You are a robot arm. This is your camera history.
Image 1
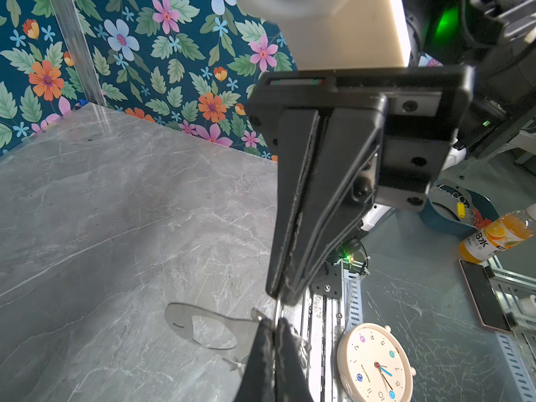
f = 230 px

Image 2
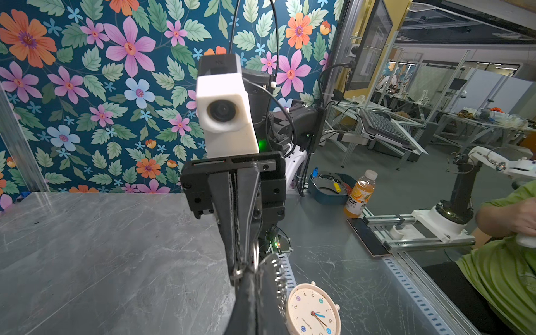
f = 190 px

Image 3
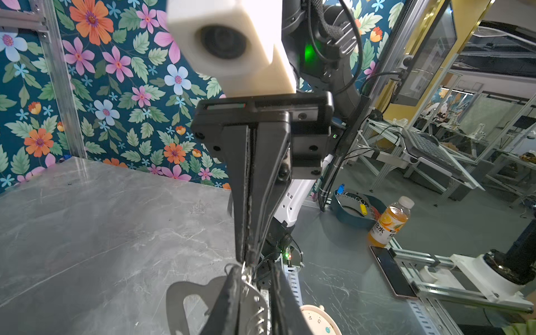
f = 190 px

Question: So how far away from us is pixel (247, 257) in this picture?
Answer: The depth is 10.8 centimeters.

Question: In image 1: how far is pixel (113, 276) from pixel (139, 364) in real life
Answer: Roughly 15.1 centimeters.

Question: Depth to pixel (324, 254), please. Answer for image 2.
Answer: That's 61.6 centimeters.

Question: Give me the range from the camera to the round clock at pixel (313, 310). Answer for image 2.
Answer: The depth is 44.7 centimeters.

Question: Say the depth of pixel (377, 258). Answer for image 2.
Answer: The depth is 63.8 centimeters.

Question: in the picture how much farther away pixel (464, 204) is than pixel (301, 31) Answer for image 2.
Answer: Roughly 11.4 centimeters farther from the camera.

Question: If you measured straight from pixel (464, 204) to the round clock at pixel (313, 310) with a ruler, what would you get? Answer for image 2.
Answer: They're about 73.7 centimeters apart.

